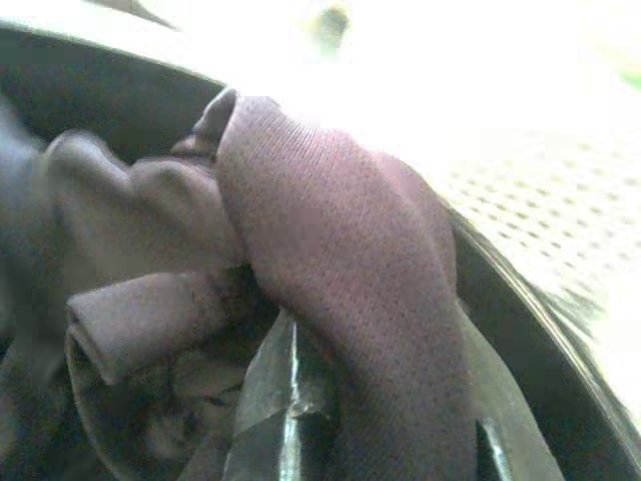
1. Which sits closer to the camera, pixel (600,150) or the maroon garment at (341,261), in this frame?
maroon garment at (341,261)
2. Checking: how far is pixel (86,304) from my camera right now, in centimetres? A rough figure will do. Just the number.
7
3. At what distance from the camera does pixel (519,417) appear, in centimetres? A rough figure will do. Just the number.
6
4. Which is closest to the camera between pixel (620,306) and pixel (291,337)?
pixel (291,337)
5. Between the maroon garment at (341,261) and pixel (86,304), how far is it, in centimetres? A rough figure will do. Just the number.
5
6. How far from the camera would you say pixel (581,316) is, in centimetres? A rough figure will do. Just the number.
15
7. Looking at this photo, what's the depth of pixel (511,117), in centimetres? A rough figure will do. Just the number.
14
